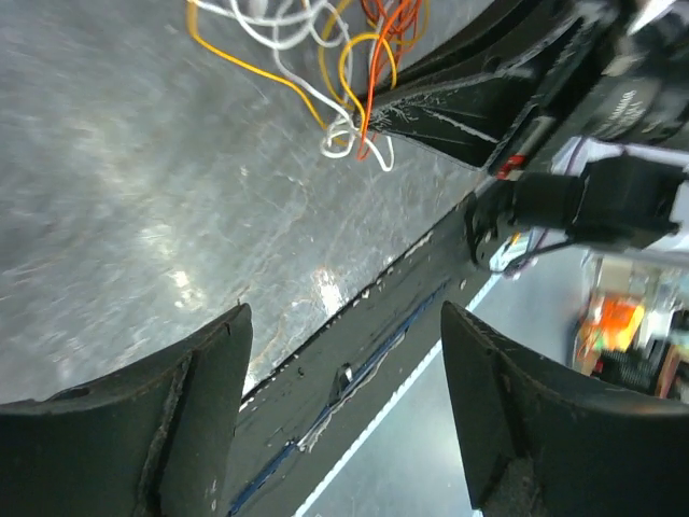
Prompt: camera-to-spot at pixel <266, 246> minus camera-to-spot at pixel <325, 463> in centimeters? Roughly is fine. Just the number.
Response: -8

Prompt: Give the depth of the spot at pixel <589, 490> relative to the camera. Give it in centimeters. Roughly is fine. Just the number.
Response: 6

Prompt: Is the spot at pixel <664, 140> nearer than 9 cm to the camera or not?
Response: no

